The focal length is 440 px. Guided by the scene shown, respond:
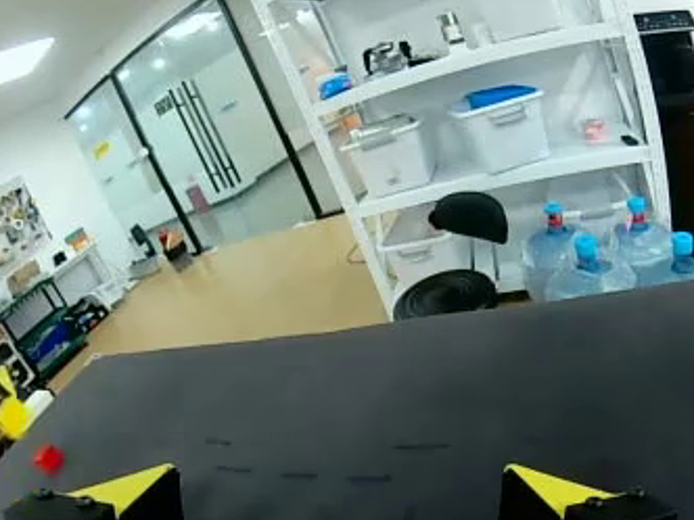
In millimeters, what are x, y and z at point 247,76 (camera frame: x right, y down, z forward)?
(-815, -1545, 3391)

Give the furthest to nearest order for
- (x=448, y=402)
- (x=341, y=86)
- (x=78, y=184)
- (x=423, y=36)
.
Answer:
(x=78, y=184) → (x=423, y=36) → (x=341, y=86) → (x=448, y=402)

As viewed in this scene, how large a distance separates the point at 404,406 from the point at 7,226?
457.0 cm

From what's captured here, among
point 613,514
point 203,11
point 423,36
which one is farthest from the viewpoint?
point 203,11

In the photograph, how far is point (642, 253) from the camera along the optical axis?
999mm

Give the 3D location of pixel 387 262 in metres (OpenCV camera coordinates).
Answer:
(0.162, 0.007, 1.762)

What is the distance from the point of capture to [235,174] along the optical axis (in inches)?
153.77

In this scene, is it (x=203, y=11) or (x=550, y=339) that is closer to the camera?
(x=550, y=339)

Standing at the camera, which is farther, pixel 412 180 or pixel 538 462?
pixel 412 180

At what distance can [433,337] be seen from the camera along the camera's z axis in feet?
1.46

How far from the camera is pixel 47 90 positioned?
363.1cm

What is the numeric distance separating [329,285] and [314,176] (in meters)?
1.40

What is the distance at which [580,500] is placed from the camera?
0.07 m

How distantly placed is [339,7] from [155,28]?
251.2cm

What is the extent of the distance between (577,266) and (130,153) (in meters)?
4.38

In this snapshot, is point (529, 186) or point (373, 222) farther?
point (373, 222)

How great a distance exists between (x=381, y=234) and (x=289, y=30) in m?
0.97

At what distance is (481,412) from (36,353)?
3967 millimetres

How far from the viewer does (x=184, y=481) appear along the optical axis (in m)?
0.38

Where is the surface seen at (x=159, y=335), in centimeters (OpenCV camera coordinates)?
(-134.2, 51.0, 293.5)

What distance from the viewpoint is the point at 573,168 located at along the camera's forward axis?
4.283ft

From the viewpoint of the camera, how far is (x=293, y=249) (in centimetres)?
340.3

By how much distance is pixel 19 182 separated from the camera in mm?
3572
